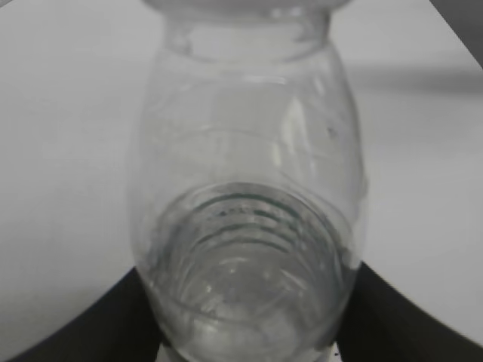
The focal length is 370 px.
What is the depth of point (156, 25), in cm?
43.5
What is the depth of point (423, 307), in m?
0.177
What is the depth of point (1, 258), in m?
0.204
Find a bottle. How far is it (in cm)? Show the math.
Position in the image: (249, 184)
Endpoints: (130, 181), (366, 181)
Size in pixels = 366 - 130 = 236 px
True size ≈ 15.6 cm
Distance = focal length * true size / size in pixels = 370 * 15.6 / 236 = 24.5 cm
